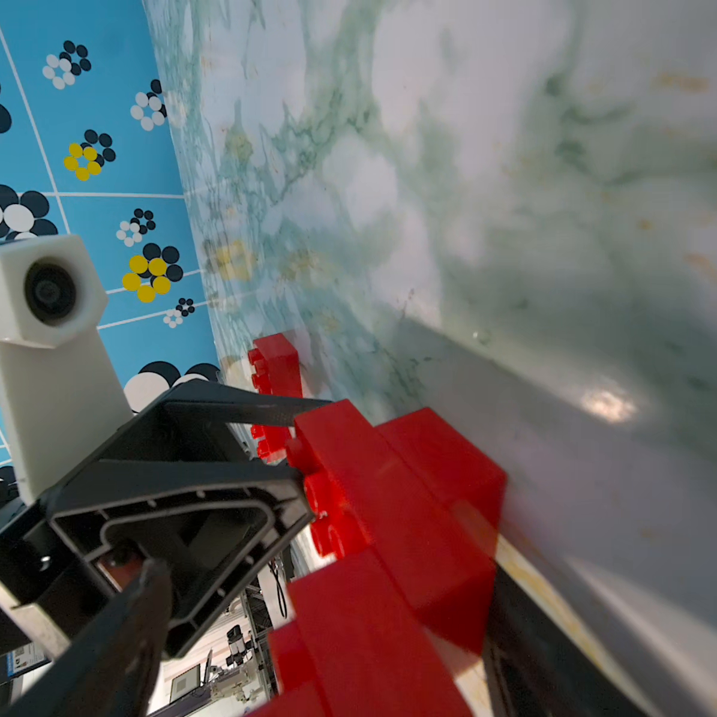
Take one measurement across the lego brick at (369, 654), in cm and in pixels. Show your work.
Physical size ~ 1.8 cm
Opposite edges: (316, 679), (423, 630)
Apparent size = sqrt((423 - 316)**2 + (679 - 630)**2) = 118 px
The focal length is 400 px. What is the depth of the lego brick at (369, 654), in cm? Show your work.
Distance from the camera = focal length * physical size / apparent size = 400 * 1.8 / 118 = 6.1 cm
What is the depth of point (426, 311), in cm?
10.8
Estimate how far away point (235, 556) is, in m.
0.124
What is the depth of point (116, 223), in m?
0.602
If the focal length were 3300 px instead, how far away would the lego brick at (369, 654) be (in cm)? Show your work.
Distance from the camera = focal length * physical size / apparent size = 3300 * 1.8 / 118 = 50.3 cm
